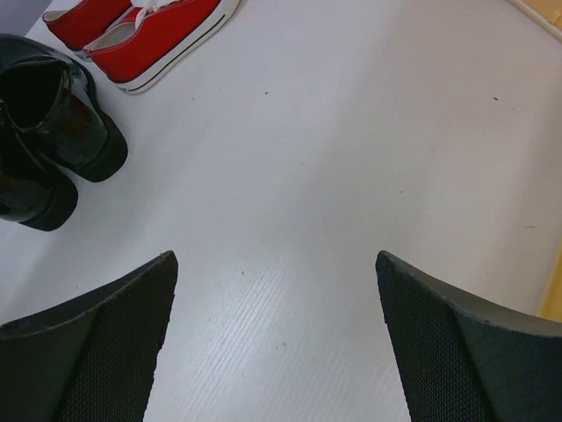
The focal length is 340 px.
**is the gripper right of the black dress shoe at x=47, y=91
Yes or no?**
yes

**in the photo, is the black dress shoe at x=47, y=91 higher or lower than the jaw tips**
higher

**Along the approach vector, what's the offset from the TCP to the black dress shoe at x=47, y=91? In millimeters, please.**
approx. 299 millimeters

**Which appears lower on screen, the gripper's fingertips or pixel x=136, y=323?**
pixel x=136, y=323

